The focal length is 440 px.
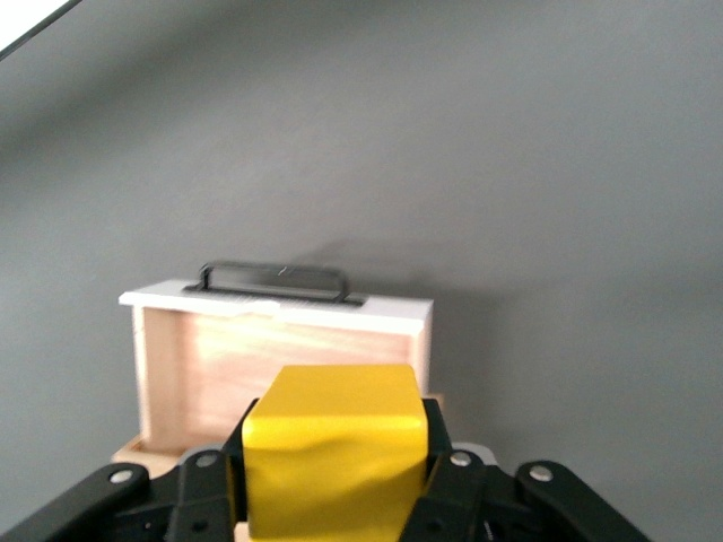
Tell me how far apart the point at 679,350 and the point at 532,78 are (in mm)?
355

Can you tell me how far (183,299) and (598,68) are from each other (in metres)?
0.497

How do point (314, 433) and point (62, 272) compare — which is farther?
point (62, 272)

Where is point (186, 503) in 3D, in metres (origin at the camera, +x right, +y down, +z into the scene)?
(-0.039, 0.050, 0.094)

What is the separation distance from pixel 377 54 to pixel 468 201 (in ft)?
0.653

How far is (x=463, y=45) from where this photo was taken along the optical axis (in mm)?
479

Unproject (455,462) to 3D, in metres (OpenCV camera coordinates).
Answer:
(0.024, 0.050, 0.114)

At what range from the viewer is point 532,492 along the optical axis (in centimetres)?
10.3

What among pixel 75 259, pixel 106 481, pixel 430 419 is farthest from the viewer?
pixel 75 259

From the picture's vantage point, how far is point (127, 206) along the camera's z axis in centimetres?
62.4

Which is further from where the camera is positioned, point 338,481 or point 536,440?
point 536,440

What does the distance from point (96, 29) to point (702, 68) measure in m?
0.716

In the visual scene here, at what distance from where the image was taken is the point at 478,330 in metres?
0.552

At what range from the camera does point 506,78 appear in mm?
477

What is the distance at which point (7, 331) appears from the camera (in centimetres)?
73.3

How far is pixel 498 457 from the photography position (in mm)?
587

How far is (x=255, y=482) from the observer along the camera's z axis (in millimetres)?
114

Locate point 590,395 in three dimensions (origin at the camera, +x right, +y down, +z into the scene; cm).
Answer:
(28.1, 15.3, 54.0)

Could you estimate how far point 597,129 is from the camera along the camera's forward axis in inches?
18.48

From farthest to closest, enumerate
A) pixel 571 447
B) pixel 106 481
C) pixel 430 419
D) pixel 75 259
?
pixel 75 259, pixel 571 447, pixel 430 419, pixel 106 481

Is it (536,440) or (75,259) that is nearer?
(536,440)

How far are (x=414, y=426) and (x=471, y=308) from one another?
1.478 feet

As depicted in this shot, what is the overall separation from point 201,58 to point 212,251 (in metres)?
0.250
